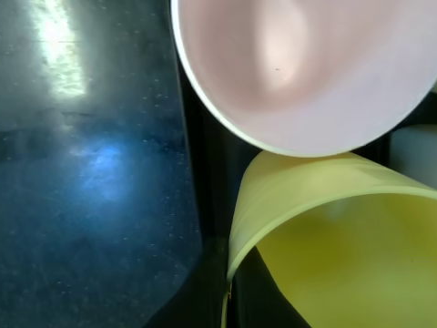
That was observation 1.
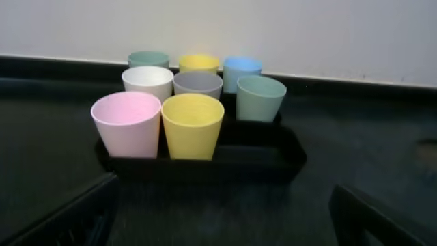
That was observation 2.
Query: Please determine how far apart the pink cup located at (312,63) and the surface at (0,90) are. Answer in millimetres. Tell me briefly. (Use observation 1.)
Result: roughly 164 millimeters
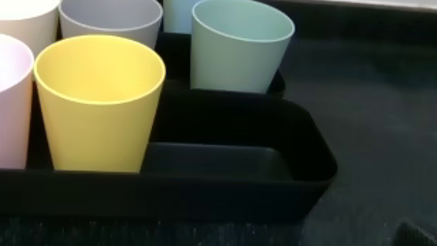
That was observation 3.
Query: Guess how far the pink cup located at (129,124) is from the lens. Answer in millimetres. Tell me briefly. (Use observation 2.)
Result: I'd say 224 millimeters.
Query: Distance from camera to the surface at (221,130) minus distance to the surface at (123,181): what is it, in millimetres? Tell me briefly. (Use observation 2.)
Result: 60 millimeters behind.
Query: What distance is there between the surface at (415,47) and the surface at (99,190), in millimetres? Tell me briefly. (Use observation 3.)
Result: I'd say 445 millimeters.
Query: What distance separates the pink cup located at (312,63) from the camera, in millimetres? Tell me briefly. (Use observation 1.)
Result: Roughly 155 millimeters from the viewpoint.
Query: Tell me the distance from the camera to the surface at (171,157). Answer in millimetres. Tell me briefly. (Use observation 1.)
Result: Estimated at 172 millimeters.
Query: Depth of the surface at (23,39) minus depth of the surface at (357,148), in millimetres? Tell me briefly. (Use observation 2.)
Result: 58 millimeters behind.
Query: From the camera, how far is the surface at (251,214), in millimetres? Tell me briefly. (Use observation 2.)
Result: Approximately 255 millimeters.
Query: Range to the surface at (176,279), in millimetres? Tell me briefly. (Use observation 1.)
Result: 194 millimeters, roughly.
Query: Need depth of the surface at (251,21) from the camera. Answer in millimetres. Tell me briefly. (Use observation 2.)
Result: Looks like 438 millimeters.
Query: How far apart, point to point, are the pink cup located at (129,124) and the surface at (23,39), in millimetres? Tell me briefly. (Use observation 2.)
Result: roughly 403 millimeters
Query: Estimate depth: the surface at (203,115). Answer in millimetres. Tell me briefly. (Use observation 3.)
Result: The camera is 341 millimeters from the surface at (203,115).
